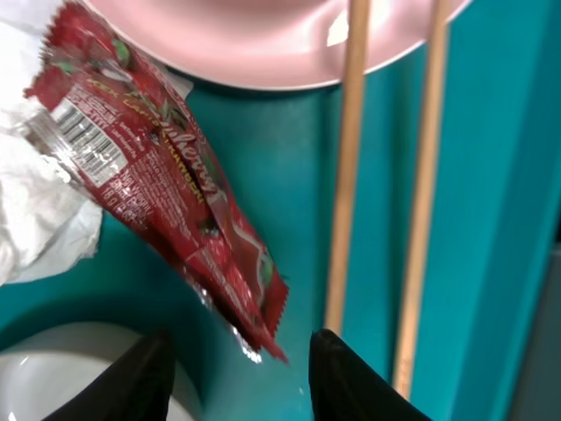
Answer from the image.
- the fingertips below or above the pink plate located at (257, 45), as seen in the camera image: below
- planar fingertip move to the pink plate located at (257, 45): right by 0.2 inches / up by 2.6 inches
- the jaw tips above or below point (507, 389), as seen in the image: above
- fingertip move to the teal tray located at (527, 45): right by 4.8 inches / up by 2.6 inches / forward by 4.2 inches
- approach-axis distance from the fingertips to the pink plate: 3.5 inches
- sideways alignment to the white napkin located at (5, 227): left by 3.5 inches
